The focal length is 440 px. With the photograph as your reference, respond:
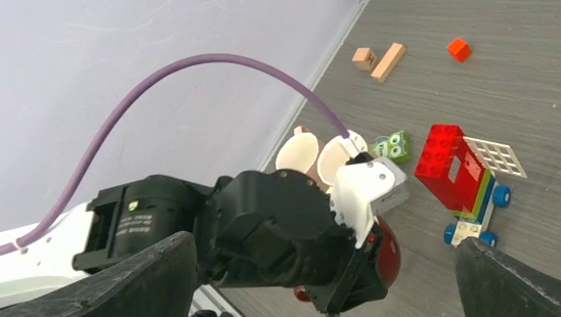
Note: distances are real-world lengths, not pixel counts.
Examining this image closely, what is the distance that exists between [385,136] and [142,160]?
17.60 inches

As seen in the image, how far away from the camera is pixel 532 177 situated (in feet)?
1.750

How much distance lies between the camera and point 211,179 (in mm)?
946

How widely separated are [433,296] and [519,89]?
0.320m

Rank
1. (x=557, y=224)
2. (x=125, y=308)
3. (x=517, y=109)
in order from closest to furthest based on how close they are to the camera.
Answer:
(x=125, y=308) → (x=557, y=224) → (x=517, y=109)

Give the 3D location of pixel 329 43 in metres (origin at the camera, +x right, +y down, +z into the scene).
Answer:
(0.114, -0.262, 1.023)

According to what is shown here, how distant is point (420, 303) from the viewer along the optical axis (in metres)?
0.555

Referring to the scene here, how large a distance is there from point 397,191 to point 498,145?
150mm

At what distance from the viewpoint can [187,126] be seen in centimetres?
88.4

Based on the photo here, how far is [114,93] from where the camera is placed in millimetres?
793

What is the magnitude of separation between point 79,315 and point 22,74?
73.5cm

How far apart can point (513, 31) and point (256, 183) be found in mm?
566

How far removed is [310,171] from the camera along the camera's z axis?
2.140ft

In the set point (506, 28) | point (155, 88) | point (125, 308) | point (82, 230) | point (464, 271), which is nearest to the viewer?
point (125, 308)

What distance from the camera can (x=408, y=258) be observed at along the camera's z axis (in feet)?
1.956

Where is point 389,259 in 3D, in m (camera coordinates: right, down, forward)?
(0.118, 0.108, 0.461)

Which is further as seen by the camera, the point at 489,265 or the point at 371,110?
the point at 371,110

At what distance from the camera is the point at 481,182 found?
50.4cm

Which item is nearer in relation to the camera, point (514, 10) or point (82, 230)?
point (82, 230)

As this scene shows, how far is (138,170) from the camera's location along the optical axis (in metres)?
0.853

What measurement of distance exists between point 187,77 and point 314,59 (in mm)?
302

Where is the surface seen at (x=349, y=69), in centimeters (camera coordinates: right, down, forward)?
(13.8, -17.6, 87.7)

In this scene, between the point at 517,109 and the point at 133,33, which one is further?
the point at 133,33
